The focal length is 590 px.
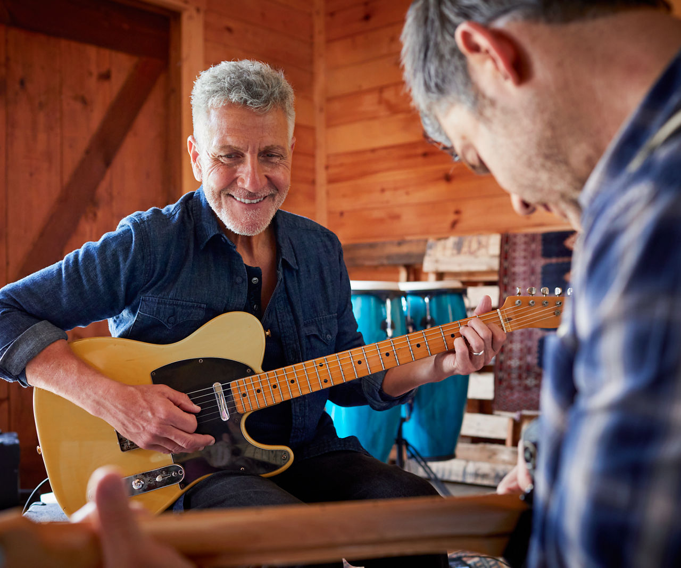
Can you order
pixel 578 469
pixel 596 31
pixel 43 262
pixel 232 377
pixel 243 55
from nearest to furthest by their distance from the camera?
pixel 578 469 → pixel 596 31 → pixel 232 377 → pixel 43 262 → pixel 243 55

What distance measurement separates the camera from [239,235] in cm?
150

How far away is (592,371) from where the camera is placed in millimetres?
443

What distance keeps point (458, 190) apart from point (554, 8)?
2.79 metres

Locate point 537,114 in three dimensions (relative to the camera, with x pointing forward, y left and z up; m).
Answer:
(0.60, -0.20, 0.17)

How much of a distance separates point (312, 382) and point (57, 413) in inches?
21.1

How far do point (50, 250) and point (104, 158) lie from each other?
542 millimetres

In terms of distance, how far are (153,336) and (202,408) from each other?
0.69ft

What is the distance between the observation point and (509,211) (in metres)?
3.17

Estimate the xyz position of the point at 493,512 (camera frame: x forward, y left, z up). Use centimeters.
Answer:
(60, -16, -23)

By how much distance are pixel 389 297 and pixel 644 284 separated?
1.96 m

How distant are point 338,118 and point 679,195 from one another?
3498mm

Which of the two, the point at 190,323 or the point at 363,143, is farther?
the point at 363,143

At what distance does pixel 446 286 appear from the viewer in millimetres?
2508

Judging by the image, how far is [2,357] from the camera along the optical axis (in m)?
1.24

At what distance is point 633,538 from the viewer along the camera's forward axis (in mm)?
399

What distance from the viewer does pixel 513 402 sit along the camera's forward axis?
2.95 meters

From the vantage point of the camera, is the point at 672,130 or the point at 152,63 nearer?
the point at 672,130

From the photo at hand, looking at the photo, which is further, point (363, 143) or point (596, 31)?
point (363, 143)

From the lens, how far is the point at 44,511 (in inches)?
58.6

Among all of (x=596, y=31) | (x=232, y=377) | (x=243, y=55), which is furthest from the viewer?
(x=243, y=55)

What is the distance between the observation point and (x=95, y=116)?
2.96 metres

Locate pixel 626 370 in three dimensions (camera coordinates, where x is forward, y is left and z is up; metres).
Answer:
(0.41, -0.20, -0.06)
